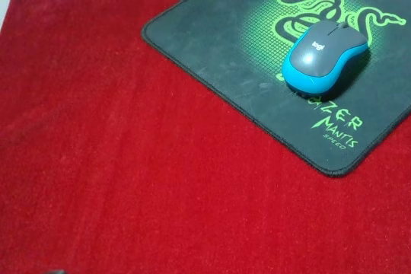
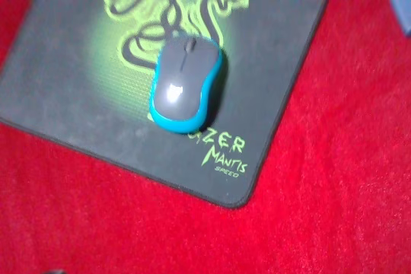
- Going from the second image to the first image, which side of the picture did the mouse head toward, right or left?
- Right
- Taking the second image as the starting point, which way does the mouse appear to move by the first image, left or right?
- Right
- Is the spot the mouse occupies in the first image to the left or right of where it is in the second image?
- Right
